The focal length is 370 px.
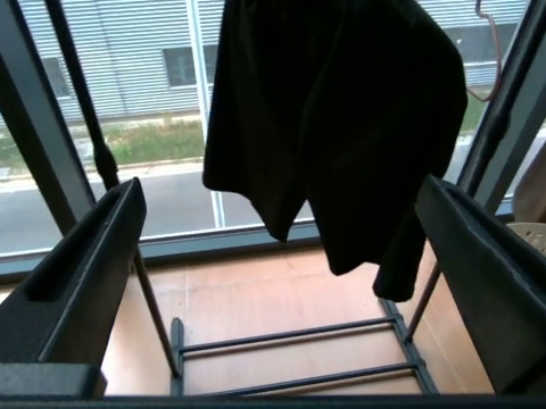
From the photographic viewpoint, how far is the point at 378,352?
116.8cm

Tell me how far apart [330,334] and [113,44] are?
1.094 m

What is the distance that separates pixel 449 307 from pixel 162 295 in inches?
39.66

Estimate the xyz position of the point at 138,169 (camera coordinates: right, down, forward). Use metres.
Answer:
(-0.467, -0.119, 1.262)

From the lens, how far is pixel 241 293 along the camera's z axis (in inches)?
52.15

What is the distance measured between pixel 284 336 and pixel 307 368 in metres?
0.119

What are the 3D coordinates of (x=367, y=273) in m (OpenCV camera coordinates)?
(0.358, 0.262, 1.422)

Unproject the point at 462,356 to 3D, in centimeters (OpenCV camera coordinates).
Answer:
(58.6, 47.2, 116.5)

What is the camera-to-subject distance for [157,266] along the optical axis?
4.629 ft

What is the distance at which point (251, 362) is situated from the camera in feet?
3.689

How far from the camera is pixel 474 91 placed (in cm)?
119.3

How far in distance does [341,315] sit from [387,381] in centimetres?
24.6

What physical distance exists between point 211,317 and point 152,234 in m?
0.421

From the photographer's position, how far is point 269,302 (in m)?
1.296

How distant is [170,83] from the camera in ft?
3.593

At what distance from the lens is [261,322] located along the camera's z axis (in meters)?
1.235

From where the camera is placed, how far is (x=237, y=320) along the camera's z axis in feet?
4.058

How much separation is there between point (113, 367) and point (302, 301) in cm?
66.2
